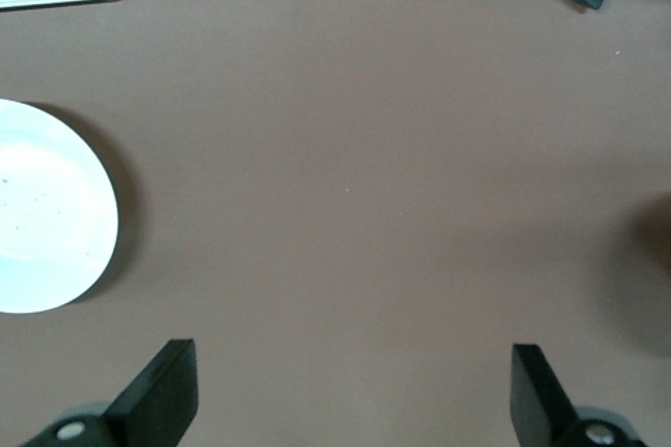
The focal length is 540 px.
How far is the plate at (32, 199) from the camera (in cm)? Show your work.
Real span ≈ 21.6 cm
Edges: (33, 107), (33, 312)
Span in the image = 312 - 107 = 205 px
Depth = focal length * real span / span in the image = 540 * 21.6 / 205 = 56.9 cm
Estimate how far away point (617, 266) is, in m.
0.60
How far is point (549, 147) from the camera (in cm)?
56.9
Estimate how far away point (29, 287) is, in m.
0.56
